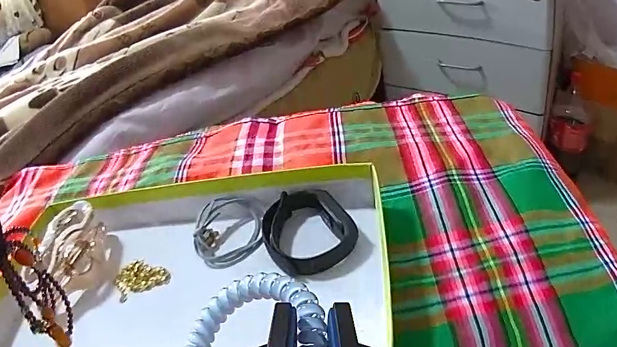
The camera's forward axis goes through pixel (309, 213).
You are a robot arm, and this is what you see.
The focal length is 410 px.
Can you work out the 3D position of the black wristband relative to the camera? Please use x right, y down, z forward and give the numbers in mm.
8, -8, 268
